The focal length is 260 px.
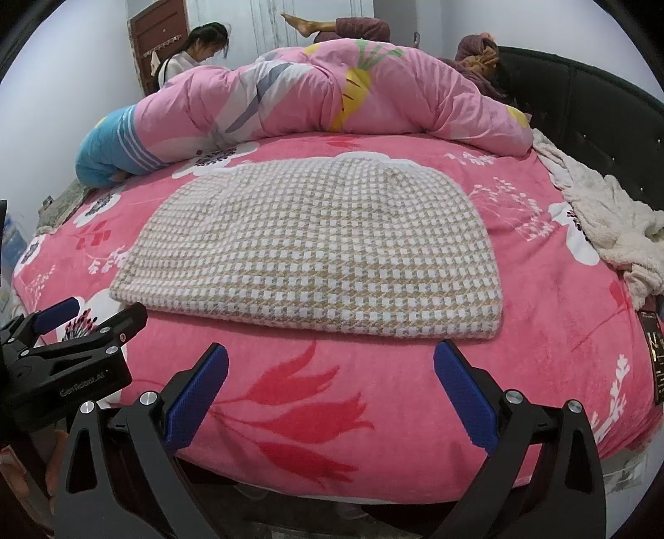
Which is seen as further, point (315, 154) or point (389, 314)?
point (315, 154)

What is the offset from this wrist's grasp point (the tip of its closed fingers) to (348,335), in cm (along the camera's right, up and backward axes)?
(1.6, -1.7, -8.9)

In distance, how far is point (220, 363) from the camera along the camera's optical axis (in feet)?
0.342

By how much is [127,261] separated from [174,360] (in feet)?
0.561

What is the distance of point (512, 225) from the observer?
302 millimetres

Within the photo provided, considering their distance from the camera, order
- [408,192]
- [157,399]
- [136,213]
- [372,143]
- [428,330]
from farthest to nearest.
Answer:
[372,143] → [136,213] → [408,192] → [428,330] → [157,399]

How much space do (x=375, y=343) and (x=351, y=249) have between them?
90mm

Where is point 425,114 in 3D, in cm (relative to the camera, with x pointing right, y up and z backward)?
(24.7, 40.8, -52.3)

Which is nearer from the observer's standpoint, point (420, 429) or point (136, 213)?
point (420, 429)

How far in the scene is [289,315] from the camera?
214mm

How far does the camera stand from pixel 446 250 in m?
0.234

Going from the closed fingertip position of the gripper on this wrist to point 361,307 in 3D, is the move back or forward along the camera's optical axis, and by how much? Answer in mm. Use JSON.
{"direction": "forward", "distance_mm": 83}

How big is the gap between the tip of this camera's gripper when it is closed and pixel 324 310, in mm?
83

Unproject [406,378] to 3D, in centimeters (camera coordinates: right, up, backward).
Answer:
(6.2, -8.4, -18.7)

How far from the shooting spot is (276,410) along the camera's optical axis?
0.180 metres

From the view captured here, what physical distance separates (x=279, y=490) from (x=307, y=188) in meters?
0.316

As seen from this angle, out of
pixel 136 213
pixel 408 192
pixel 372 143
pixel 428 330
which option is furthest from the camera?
pixel 372 143

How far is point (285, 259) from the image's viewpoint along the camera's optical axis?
23.2 cm

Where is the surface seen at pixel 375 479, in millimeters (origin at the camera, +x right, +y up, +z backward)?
(35, -154, -142)

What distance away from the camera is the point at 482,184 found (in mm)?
378

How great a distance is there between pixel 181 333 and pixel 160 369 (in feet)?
0.148

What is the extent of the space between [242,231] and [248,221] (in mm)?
15

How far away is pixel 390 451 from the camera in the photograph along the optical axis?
0.498 feet

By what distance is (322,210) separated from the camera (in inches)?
10.84

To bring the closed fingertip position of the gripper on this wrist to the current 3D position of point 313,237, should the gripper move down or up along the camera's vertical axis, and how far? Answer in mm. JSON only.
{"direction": "up", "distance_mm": 72}

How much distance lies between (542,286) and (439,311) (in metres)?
0.161

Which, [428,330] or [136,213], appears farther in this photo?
[136,213]
